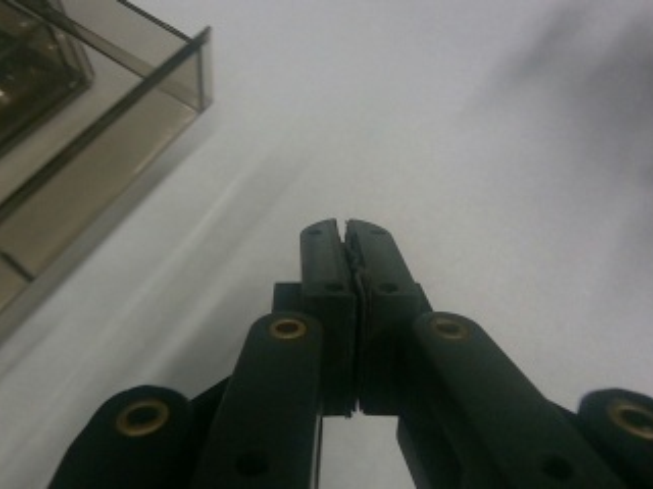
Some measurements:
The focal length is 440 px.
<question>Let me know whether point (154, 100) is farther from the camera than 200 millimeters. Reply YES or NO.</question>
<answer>NO</answer>
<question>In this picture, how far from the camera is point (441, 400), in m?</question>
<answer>0.063 meters</answer>
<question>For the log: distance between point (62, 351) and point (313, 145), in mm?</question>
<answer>120 millimeters</answer>
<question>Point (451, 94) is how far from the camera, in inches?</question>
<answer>8.3 inches</answer>
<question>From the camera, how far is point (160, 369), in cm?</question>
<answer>13.6 centimeters</answer>
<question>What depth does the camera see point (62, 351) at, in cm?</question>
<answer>13.4 centimeters</answer>
